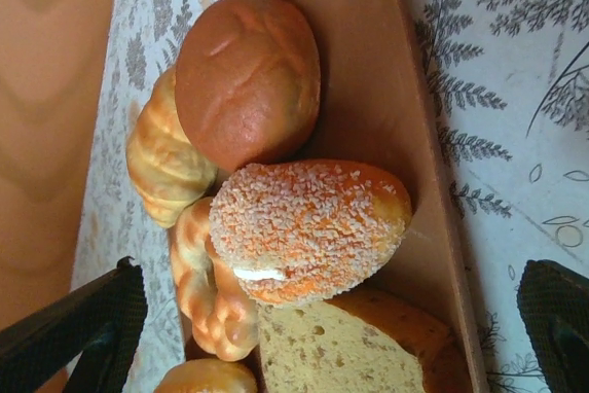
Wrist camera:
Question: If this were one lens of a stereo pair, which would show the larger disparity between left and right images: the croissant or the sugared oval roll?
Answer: the sugared oval roll

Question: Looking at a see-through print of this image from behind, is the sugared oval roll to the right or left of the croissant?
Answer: left

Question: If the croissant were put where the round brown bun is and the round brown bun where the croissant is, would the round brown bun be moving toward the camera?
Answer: no

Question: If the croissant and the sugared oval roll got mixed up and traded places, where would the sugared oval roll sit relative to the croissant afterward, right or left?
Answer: left

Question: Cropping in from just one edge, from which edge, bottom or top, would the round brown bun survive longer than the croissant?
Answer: bottom

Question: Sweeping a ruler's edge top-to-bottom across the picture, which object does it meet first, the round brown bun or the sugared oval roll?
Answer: the round brown bun

